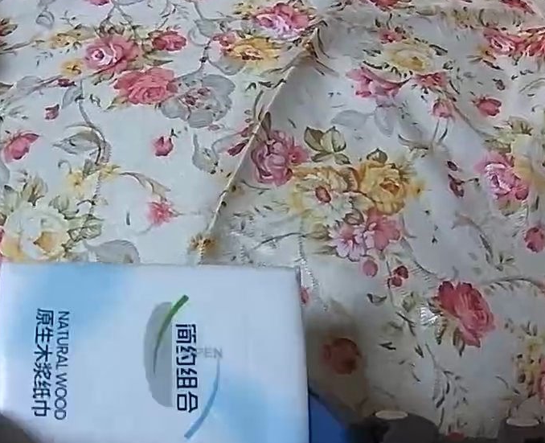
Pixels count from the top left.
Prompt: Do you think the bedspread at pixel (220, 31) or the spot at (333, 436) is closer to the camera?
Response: Looks like the spot at (333, 436).

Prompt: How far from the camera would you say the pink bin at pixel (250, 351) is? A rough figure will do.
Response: I don't see the pink bin anywhere in the frame.

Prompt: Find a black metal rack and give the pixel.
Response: I'd need a view that shows the black metal rack, and this one doesn't.

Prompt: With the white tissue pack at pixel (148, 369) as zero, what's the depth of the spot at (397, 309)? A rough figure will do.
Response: Around 0.10 m, I think.

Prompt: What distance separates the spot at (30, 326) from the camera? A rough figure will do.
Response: Its depth is about 0.11 m.

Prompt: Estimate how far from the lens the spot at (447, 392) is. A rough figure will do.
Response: Around 0.20 m.

